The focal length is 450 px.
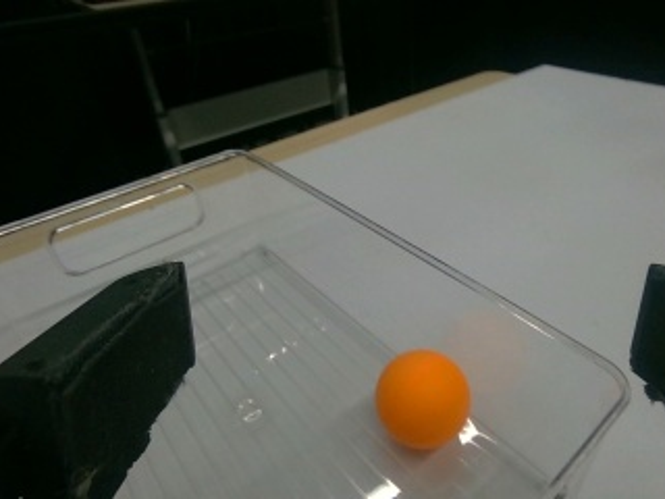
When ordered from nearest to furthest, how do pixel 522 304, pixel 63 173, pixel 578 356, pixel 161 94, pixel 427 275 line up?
pixel 578 356
pixel 427 275
pixel 522 304
pixel 63 173
pixel 161 94

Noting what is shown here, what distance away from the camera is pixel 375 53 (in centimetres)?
227.8

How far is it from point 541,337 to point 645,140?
395mm

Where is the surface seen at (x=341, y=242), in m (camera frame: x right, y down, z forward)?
(0.006, -0.004, 0.245)

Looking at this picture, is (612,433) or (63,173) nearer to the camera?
(612,433)

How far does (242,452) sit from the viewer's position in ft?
0.697

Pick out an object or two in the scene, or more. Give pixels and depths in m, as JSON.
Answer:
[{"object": "ball", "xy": [422, 400], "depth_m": 0.179}, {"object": "tray", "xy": [348, 213], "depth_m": 0.224}]

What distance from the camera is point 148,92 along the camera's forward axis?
154.6 cm

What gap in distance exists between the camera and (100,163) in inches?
52.31

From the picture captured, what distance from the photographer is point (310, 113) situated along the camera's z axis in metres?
2.235

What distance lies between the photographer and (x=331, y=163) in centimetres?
45.6

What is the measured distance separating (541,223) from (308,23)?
1652mm

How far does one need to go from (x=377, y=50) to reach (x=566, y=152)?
81.47 inches

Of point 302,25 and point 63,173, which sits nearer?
point 63,173

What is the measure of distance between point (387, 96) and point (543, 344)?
97.56 inches

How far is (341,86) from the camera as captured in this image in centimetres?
190.5

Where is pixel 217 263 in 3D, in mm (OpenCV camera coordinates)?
(-83, 10, 337)

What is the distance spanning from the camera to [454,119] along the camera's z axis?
20.43 inches
